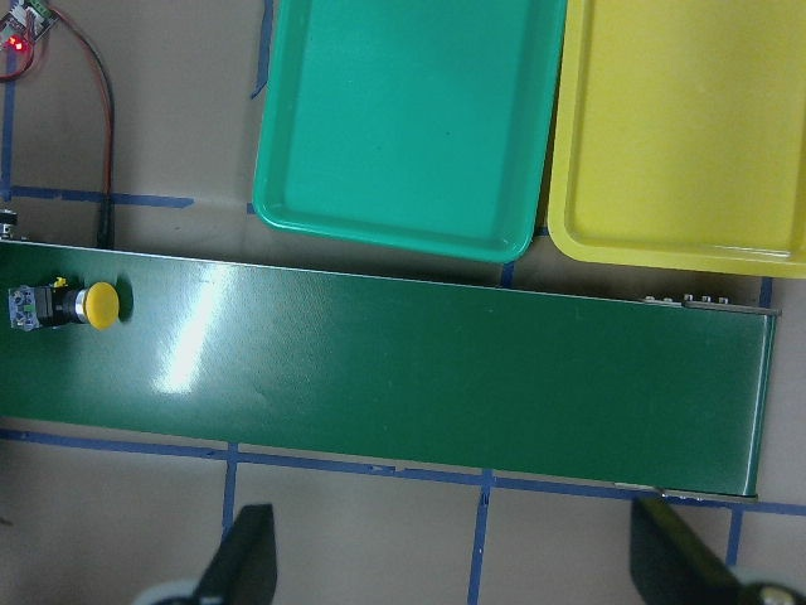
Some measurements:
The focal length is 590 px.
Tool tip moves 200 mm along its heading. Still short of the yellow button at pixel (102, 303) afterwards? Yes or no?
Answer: yes
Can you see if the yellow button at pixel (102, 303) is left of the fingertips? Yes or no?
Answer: yes
